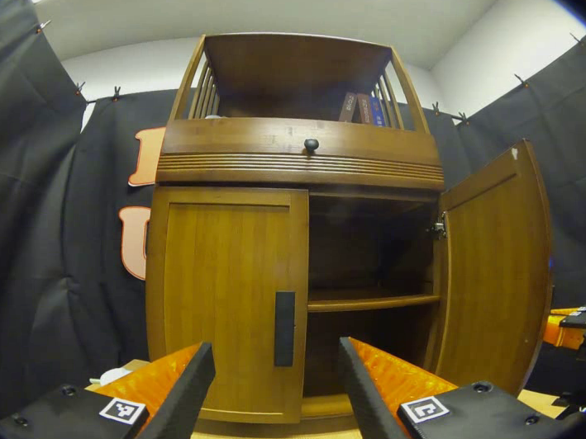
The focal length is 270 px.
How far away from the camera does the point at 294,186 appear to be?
1.566ft

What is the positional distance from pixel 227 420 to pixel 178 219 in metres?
0.472

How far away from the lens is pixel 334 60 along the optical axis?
734 millimetres

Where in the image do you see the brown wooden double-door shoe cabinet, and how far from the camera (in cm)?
(298, 162), 47.9 cm

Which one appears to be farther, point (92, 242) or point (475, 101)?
point (475, 101)

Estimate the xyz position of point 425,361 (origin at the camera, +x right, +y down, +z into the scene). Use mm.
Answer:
(294, 344, 443)

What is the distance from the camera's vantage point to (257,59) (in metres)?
0.749

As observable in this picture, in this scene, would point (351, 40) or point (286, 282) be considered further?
point (351, 40)

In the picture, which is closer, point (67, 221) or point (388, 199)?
point (388, 199)

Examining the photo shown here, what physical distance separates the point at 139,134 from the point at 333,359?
4.133ft

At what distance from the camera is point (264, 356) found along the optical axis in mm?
402

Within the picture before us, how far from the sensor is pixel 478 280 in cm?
35.1

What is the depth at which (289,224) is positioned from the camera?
0.458m

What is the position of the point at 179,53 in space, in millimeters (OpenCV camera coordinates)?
(-970, -1714, 1770)

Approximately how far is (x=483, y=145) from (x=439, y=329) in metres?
1.207

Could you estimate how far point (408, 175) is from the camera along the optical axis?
49.0 cm

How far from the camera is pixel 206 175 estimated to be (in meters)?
0.457

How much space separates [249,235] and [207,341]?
0.747 ft
